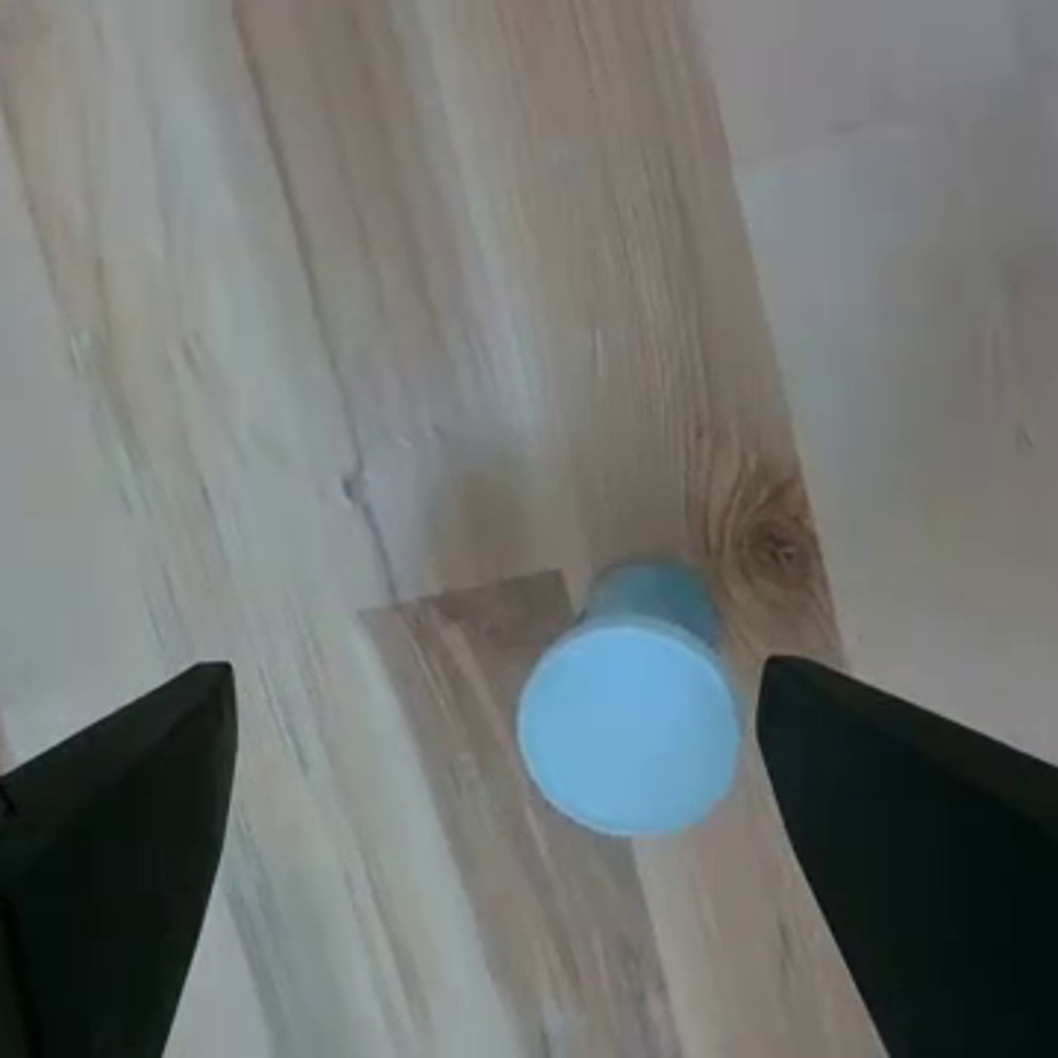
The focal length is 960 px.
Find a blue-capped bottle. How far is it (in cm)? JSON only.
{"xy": [633, 724], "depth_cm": 11.2}
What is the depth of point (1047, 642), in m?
0.155
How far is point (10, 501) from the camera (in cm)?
20.5
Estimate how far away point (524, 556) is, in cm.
17.6
